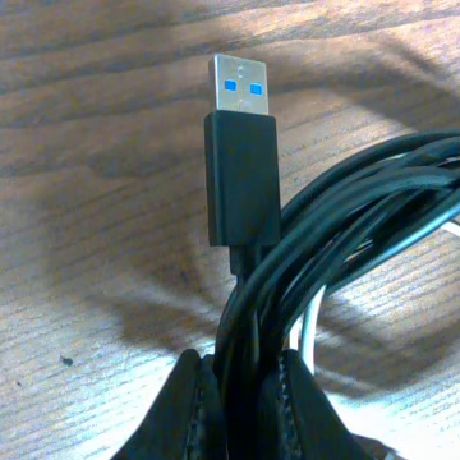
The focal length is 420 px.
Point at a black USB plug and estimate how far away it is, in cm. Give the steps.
Position in the image: (238, 123)
Endpoints: (236, 58), (246, 252)
Span in the image = √((246 − 236)² + (252 − 58)²) = 194 px
Actual span ≈ 4.7 cm
Depth = focal length × actual span / span in the image = 420 × 4.7 / 194 = 10.2 cm
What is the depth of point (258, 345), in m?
0.088
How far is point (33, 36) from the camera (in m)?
0.131
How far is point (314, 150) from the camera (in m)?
0.147
